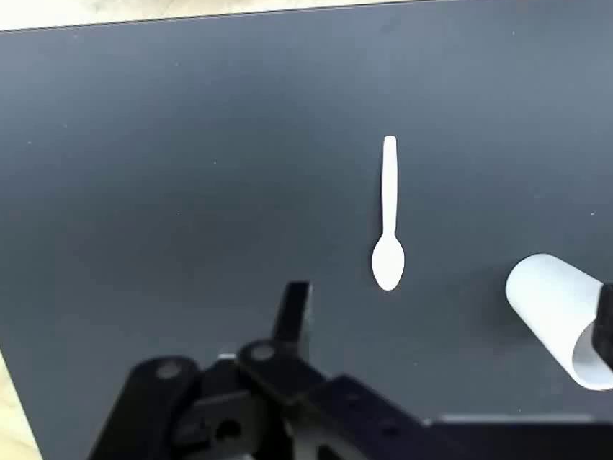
Looking at this photo, what's the depth of the spot at (238, 31)? (in metres) Round it.
Looks like 0.43 m.
Camera-to-spot at (88, 342) range? (in metres) Round it.
Around 0.50 m.
Which of the spot at (501, 99) and the spot at (482, 381) is at the greater distance from the camera?
The spot at (482, 381) is more distant.
Measure the spot at (81, 419) to the spot at (408, 308), straight line. (in metres) Round it.
Roughly 0.34 m in a straight line.
is the spot at (408, 308) further away than 1 m from cam
No
